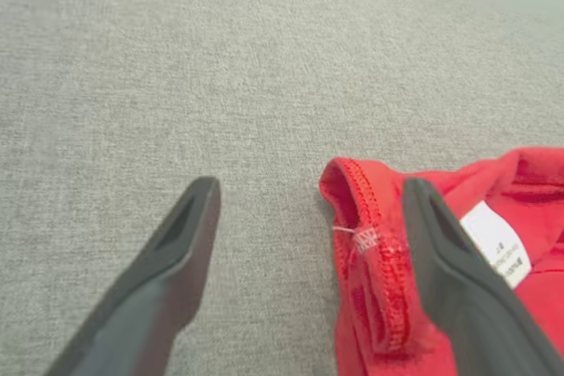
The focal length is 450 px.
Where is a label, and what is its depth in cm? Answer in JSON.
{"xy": [489, 230], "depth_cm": 15.9}
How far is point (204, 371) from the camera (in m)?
0.141
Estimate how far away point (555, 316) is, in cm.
17.7
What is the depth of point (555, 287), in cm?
18.6
